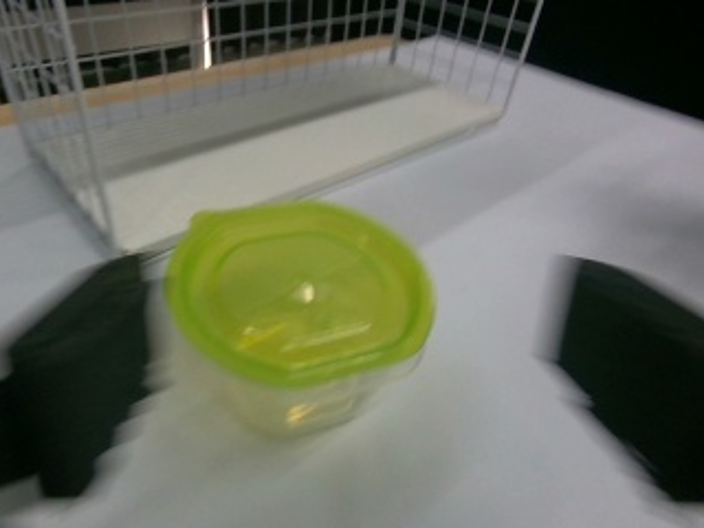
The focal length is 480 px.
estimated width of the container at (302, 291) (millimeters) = 97
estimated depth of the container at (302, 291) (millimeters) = 191
